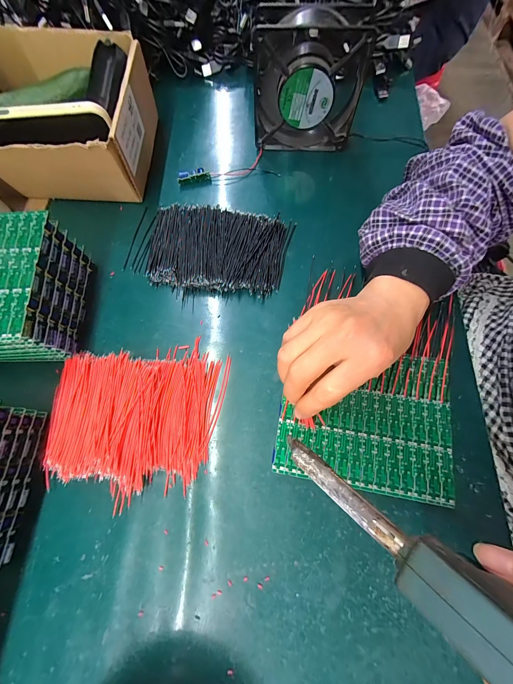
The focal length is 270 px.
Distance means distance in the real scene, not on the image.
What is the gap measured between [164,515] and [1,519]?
0.127 m

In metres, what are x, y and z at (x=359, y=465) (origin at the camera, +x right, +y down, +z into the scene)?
(0.089, 0.107, 0.234)

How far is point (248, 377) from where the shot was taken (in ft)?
0.904

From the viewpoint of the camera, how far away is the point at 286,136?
1.196 ft

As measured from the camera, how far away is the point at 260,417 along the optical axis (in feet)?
0.863

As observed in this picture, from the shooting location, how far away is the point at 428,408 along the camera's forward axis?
246 millimetres

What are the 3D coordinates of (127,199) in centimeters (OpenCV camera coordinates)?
(-16.5, -18.2, 34.5)

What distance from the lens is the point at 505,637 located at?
0.347 ft

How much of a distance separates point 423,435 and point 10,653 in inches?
14.86

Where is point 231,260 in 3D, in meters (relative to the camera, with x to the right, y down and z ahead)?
(-0.028, -0.092, 0.303)

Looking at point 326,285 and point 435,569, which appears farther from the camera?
point 326,285

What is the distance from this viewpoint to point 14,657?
0.211 meters

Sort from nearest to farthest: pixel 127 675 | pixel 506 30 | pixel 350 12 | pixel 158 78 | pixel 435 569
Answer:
pixel 435 569 → pixel 127 675 → pixel 350 12 → pixel 158 78 → pixel 506 30

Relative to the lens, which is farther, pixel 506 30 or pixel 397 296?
pixel 506 30

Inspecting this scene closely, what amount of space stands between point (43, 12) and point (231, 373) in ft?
1.758

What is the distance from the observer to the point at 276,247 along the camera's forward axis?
1.034 feet

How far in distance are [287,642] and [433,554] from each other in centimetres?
16.4

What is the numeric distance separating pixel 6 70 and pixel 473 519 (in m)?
0.707

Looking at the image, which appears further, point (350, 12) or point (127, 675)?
point (350, 12)

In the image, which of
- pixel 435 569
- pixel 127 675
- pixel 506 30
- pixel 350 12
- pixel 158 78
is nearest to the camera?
pixel 435 569

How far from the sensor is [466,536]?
0.225 m

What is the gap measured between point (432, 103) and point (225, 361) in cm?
80.3

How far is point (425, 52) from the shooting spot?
73.8cm
